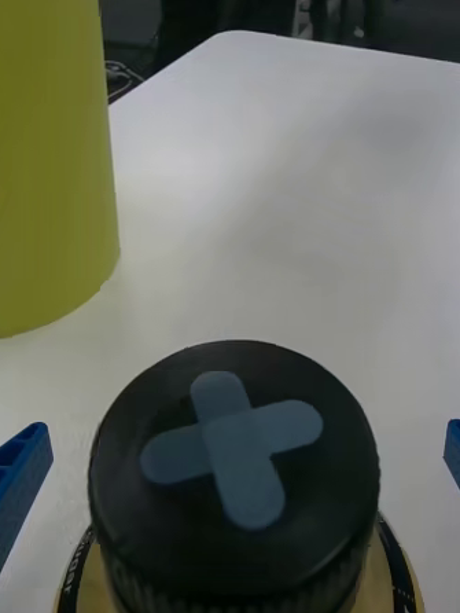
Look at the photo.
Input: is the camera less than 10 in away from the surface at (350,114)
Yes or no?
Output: No.
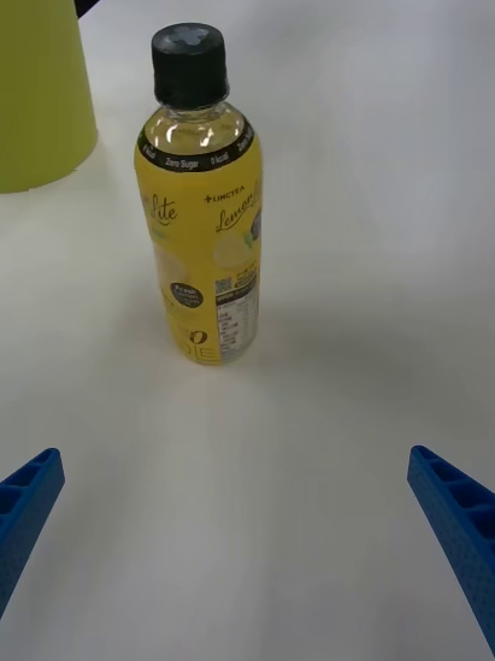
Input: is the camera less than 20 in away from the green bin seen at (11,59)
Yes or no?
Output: Yes.
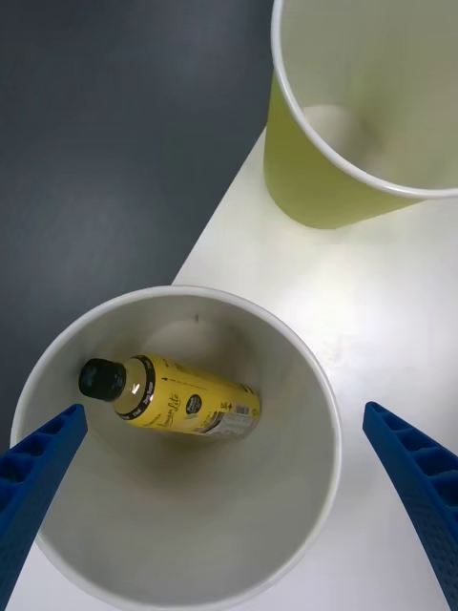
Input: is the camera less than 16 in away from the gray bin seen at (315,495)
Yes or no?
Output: Yes.
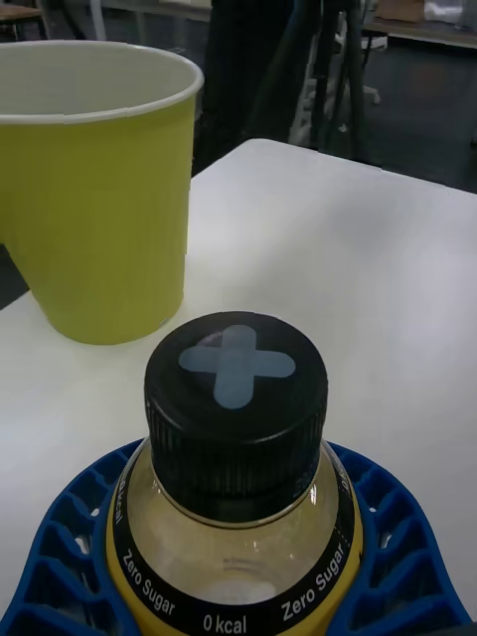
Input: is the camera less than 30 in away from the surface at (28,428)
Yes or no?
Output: Yes.
